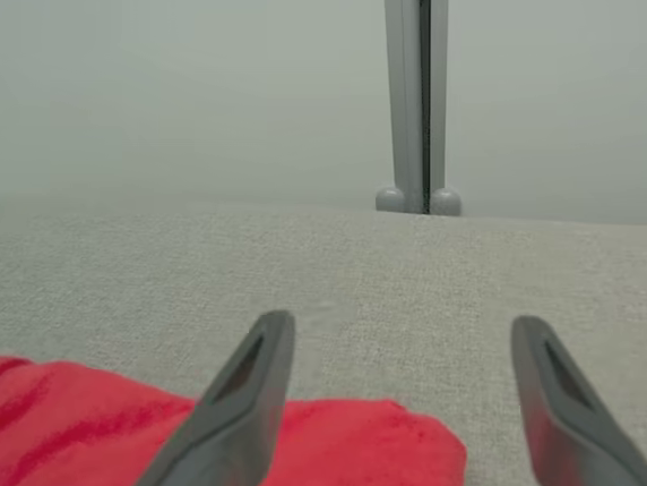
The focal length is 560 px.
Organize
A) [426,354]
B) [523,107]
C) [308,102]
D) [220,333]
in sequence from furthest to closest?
[308,102] > [523,107] > [220,333] > [426,354]

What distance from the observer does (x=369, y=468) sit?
6.98 inches

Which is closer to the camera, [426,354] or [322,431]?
[322,431]

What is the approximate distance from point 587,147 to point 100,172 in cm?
65.4

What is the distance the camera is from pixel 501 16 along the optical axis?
1.884 feet

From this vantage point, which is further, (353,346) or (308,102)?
(308,102)

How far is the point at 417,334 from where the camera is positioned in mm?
282

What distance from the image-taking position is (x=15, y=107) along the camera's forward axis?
0.839 meters

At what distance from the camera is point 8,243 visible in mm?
436

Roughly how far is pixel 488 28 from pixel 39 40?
0.556 m

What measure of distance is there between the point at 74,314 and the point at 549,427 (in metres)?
0.309

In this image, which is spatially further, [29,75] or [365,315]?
[29,75]

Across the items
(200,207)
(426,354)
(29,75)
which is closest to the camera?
(426,354)

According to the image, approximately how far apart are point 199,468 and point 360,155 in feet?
2.125

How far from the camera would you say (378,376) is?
257 millimetres

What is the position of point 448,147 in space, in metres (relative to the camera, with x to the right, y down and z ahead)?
(0.149, -0.114, 0.663)

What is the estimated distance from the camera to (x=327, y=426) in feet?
0.643

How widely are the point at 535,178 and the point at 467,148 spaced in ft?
0.289

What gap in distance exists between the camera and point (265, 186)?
76.8cm

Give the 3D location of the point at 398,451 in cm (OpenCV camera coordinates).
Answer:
(2.5, 7.1, 18.2)

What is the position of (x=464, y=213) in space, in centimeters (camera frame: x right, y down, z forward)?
(17.8, -3.9, 69.7)

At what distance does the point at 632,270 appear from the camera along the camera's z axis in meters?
0.316

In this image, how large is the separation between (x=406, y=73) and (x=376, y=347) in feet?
1.451
